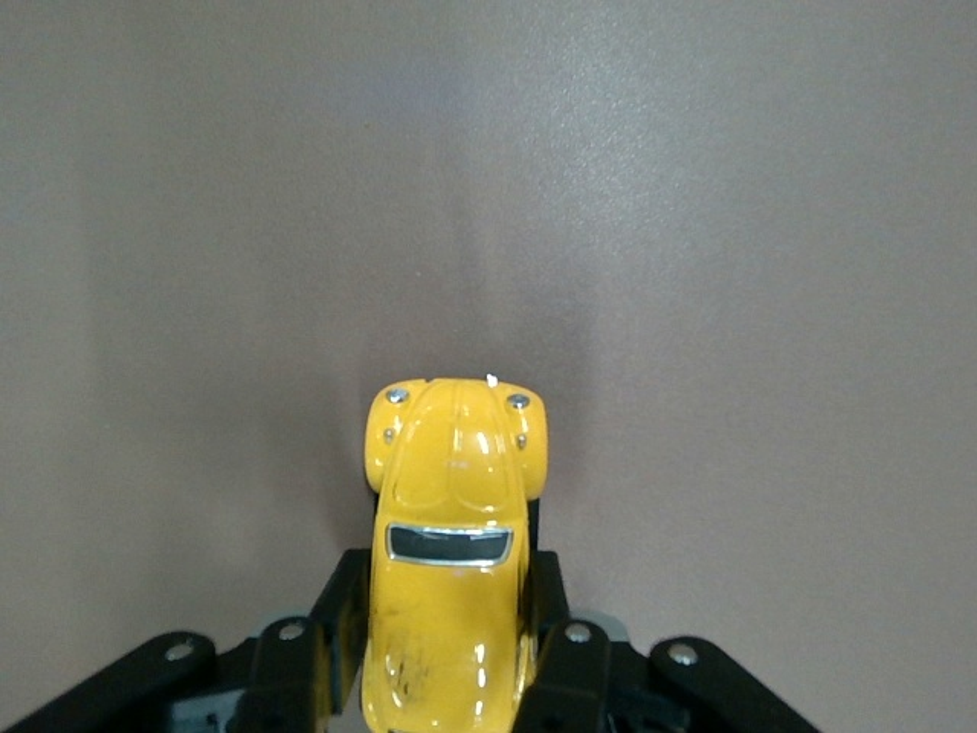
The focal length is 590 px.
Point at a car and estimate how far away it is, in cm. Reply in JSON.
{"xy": [449, 552], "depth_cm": 13.2}
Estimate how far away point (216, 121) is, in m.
0.158
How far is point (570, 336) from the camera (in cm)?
16.3
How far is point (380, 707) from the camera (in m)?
0.129
